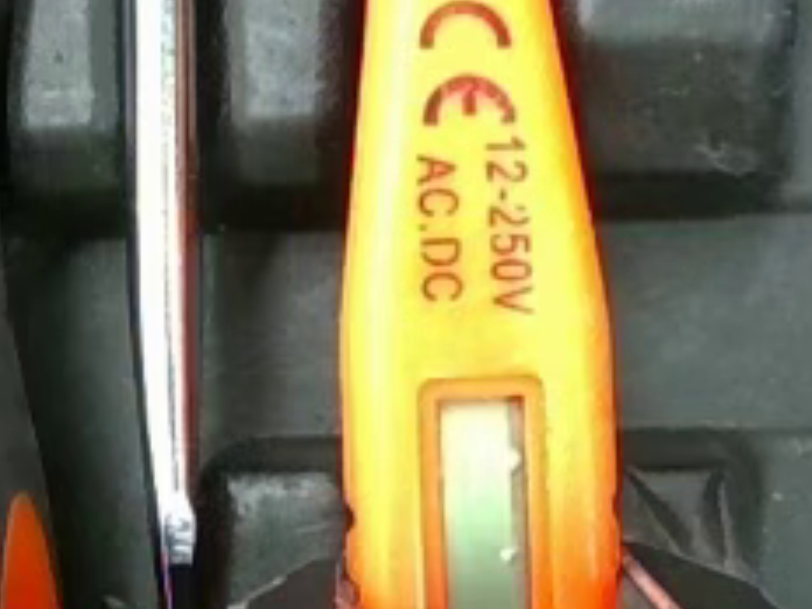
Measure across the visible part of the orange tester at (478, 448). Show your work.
Actual size ≈ 1.8 cm
Opposite edges: (346, 454), (619, 442)
Size in pixels = √((619 - 346)² + (454 - 442)²) = 273 px
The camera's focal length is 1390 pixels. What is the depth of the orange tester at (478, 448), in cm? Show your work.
Distance = focal length · actual size / size in pixels = 1390 · 1.8 / 273 = 9.2 cm
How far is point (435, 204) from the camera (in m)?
0.089
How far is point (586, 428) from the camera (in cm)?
9.0
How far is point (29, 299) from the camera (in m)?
0.107
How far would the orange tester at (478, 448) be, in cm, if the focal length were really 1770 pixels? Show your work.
Distance = focal length · actual size / size in pixels = 1770 · 1.8 / 273 = 11.7 cm
